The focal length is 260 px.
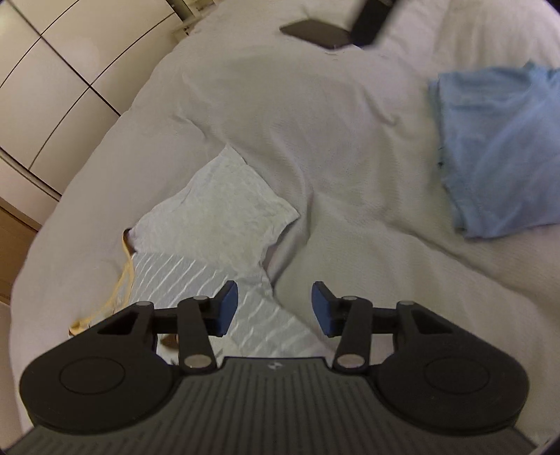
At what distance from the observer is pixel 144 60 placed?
4.690 feet

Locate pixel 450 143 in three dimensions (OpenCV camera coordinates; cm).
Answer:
(18.8, -9.2, 22.8)

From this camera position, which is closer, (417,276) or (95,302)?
(417,276)

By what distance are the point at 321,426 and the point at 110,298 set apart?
471mm

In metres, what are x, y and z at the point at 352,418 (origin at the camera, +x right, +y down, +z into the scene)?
(0.015, 0.039, 0.041)

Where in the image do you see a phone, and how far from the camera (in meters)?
(315, 31), 0.340 meters

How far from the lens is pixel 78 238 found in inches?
21.38

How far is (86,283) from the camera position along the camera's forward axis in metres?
0.440

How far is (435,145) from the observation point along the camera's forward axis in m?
0.248

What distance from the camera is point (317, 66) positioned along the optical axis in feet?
1.016

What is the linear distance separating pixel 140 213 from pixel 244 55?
1.153 ft

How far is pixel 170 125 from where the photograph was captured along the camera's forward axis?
0.533 metres

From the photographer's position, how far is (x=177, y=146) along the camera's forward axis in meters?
0.473

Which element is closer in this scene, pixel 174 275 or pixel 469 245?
pixel 469 245

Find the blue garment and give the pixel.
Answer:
(497,150)

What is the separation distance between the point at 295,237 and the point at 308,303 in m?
0.076

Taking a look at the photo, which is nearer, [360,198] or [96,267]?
[360,198]

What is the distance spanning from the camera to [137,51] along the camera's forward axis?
1.347 metres

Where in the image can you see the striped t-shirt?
(195, 280)

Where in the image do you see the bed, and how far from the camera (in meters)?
[315, 139], 0.311 meters

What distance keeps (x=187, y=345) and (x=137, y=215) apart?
0.447m
